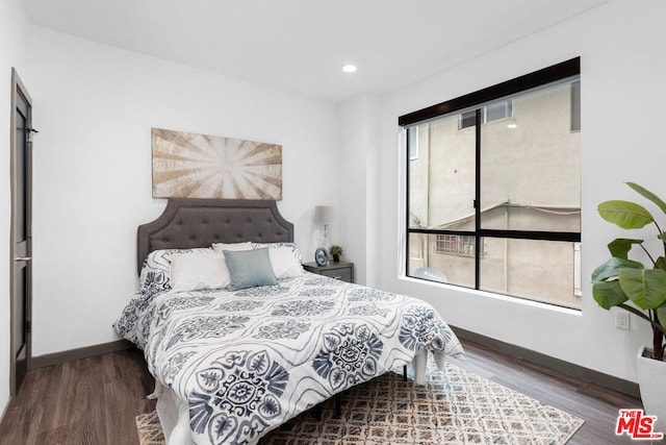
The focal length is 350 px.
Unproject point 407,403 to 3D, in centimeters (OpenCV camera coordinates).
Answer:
(47, 115, 222)

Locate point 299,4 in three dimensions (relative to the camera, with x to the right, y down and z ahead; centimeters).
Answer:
(-24, -154, 249)

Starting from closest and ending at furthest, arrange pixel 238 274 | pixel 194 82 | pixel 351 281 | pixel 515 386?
pixel 515 386
pixel 238 274
pixel 194 82
pixel 351 281

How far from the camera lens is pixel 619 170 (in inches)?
95.3

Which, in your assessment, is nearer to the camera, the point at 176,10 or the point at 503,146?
the point at 176,10

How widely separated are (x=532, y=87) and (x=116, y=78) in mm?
3549

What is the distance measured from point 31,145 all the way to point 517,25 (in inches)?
153

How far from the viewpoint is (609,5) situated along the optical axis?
2.44 metres

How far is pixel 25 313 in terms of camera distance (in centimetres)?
271

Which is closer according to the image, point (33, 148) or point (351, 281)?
point (33, 148)

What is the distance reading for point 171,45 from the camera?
3.05m

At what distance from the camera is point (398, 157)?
411cm

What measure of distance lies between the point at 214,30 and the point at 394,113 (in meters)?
2.15

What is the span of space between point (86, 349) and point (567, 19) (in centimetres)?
467

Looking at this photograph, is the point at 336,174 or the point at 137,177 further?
the point at 336,174

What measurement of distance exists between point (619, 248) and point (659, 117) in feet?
2.91

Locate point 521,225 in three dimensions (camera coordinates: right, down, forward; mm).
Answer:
(1683, 28, 3127)

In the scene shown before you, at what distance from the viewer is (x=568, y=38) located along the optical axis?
266 centimetres

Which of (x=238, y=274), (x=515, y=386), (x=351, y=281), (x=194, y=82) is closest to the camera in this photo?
(x=515, y=386)

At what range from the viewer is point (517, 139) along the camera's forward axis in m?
3.19

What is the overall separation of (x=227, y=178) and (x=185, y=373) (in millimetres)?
2463

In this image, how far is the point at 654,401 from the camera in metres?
1.96

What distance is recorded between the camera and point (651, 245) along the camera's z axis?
229 centimetres
